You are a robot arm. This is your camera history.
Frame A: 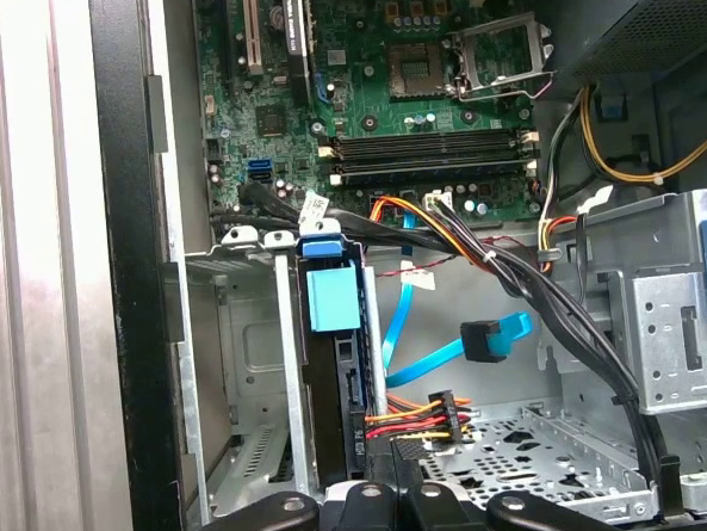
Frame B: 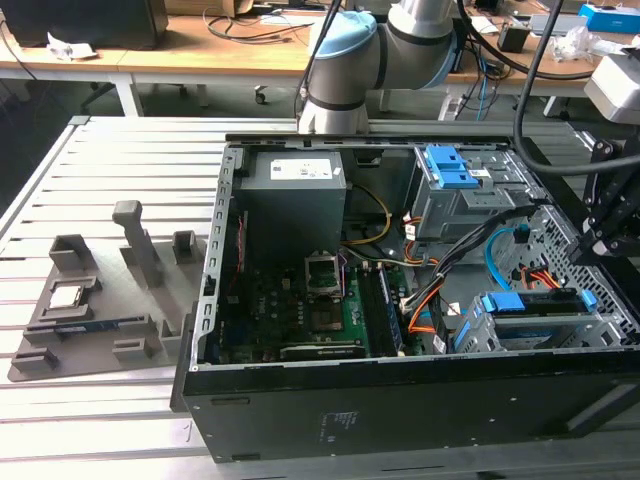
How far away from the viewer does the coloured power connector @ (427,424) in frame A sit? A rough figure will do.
~213mm
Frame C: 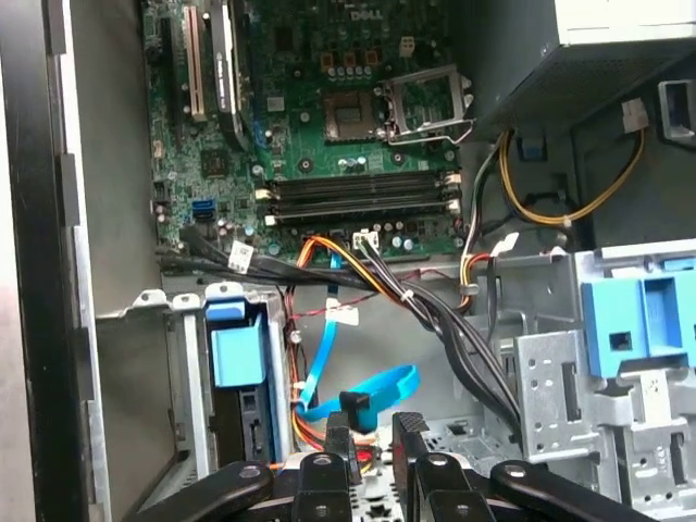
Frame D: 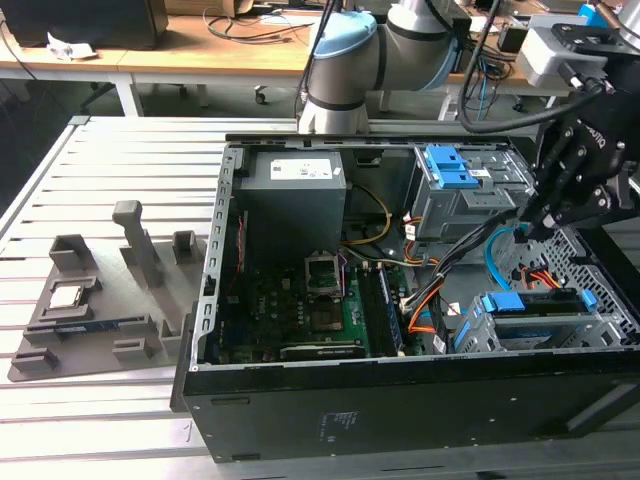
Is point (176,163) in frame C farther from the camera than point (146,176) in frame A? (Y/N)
Y
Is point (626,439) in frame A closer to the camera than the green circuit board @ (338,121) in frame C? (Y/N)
Y
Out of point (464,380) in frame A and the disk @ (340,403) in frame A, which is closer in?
The disk @ (340,403) in frame A
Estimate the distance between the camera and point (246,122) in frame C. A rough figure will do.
~299mm
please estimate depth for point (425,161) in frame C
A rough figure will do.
~354mm
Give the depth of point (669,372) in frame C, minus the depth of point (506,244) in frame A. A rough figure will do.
-148mm
